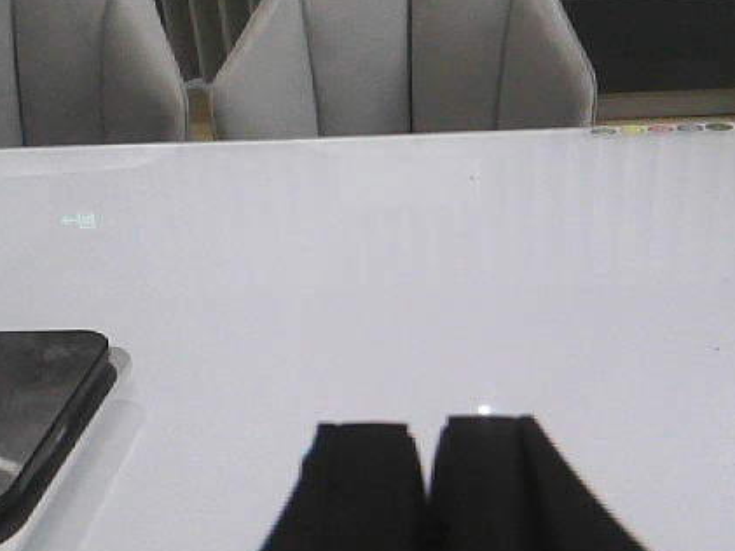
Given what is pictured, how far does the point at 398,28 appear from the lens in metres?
1.14

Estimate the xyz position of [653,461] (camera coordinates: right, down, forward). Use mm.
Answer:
(133, 86, 398)

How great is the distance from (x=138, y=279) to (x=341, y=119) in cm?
59.7

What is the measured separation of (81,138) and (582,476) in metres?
0.96

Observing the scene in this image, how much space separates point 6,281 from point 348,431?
565 millimetres

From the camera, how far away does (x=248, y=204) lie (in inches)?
28.45

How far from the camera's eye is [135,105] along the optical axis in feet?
3.61

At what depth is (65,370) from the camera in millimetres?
432

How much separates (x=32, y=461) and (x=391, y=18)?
0.89 meters

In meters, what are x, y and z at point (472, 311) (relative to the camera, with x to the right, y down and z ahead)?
(0.066, 0.022, 0.536)

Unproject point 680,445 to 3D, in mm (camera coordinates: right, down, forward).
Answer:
(149, 81, 407)

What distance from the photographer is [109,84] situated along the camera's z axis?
1.13m

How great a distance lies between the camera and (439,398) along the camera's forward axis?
45.5cm

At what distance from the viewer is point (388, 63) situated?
1.15m

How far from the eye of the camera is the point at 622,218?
0.65 metres

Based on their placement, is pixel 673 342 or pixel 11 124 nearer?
pixel 673 342

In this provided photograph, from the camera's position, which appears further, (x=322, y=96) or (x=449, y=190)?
(x=322, y=96)

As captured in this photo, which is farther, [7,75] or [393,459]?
[7,75]

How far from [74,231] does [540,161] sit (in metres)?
0.40

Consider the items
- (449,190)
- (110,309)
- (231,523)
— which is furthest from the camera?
(449,190)

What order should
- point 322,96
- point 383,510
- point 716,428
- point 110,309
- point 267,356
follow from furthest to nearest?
point 322,96 → point 110,309 → point 267,356 → point 716,428 → point 383,510

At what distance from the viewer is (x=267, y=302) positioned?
56.4 cm

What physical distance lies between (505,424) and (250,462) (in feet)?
1.04
